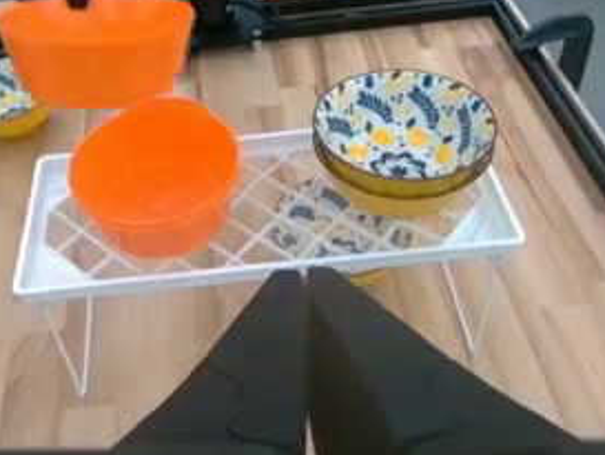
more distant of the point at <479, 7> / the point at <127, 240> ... The point at <479, 7>.
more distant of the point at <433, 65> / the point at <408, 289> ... The point at <433, 65>.
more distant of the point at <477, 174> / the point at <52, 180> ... The point at <52, 180>.
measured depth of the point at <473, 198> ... 0.492m.
